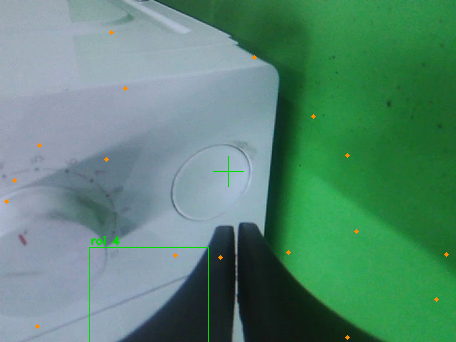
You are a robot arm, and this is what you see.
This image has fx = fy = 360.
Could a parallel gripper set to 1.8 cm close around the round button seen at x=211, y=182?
No
